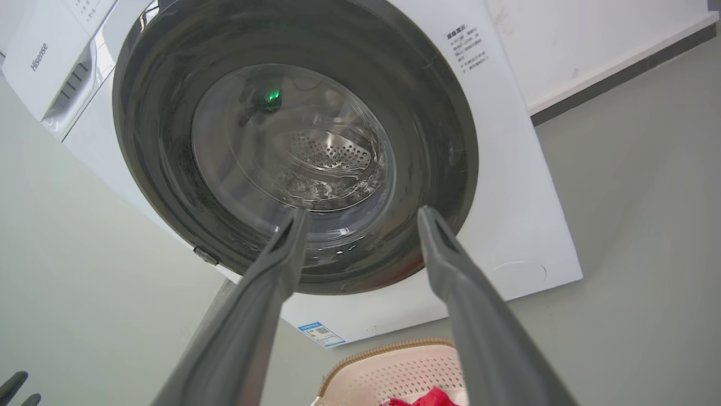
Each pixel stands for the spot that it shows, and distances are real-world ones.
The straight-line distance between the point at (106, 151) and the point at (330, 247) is 395mm.
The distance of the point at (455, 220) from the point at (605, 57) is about 824mm.
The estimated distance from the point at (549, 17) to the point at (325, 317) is 965mm.
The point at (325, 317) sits 629mm from the camera.
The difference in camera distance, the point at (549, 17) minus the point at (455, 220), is 348mm.
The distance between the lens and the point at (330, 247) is 488mm.
